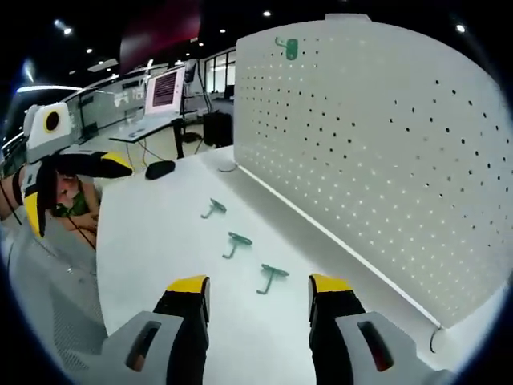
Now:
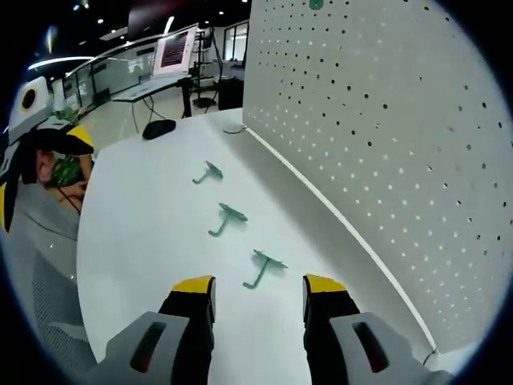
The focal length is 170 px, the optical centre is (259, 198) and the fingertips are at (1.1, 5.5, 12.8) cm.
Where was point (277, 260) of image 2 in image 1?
[281, 270]
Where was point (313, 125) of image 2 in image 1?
[300, 163]
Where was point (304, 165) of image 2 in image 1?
[295, 196]
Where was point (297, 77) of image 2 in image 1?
[280, 121]
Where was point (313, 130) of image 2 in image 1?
[299, 167]
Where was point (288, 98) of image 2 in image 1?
[274, 139]
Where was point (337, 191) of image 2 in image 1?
[332, 219]
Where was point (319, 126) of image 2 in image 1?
[305, 163]
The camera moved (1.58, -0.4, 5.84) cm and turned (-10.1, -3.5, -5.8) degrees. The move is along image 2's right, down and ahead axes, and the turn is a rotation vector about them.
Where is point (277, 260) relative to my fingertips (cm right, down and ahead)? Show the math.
In image 1: (281, 270)
Lens distortion: too large to triangulate
Depth by eye: about 18.3 cm
Right of the camera: about 2.1 cm
Down from the camera: about 7.1 cm
Offset = (right, down, depth) - fingertips = (2.1, 7.1, 18.3) - (1.1, 5.5, 12.8) = (1.0, 1.6, 5.5) cm
Between the fingers? no
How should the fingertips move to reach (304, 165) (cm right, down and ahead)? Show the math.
In image 1: (295, 196)
Lens distortion: small
Without the rotation = (295, 196) rotated by (10.1, 3.5, 5.8) degrees = (308, 170)
Shift in y = 170 - 165 = 5 px, too small to triangulate
Depth by eye: about 27.8 cm
Right of the camera: about 7.8 cm
Down from the camera: about -5.6 cm
Offset = (right, down, depth) - fingertips = (7.8, -5.6, 27.8) - (1.1, 5.5, 12.8) = (6.7, -11.1, 15.0) cm
Between the fingers? no
